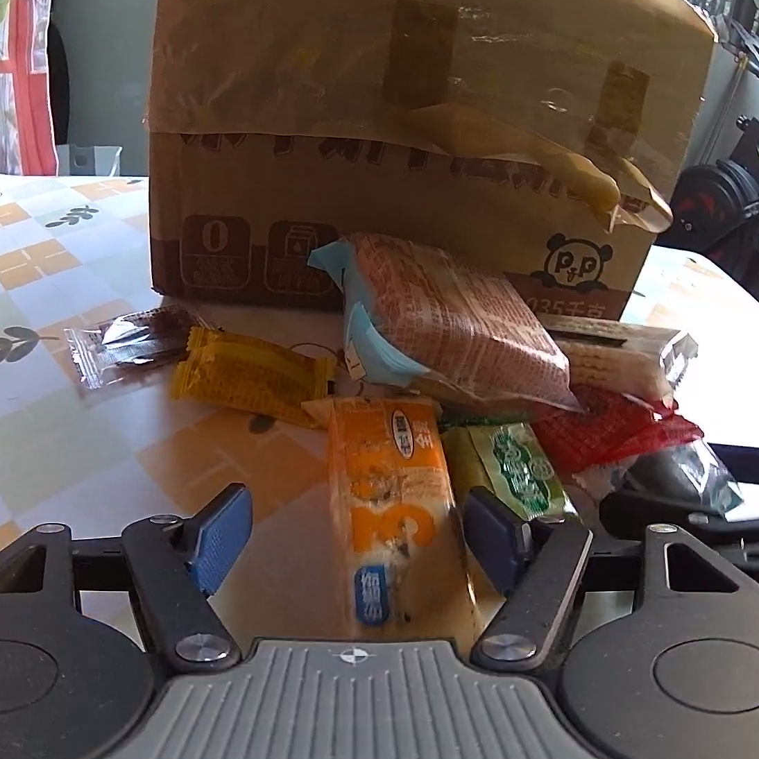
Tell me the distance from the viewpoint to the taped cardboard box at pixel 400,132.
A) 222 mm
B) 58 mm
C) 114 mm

A)

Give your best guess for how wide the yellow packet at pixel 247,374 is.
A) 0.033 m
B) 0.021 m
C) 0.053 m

A)

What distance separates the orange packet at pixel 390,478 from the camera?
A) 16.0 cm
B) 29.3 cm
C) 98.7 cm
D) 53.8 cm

A)

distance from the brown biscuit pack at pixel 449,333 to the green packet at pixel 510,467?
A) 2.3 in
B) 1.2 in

A)

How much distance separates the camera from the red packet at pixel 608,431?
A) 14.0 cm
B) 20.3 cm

B)

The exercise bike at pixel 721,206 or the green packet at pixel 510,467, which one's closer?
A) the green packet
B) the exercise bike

A)

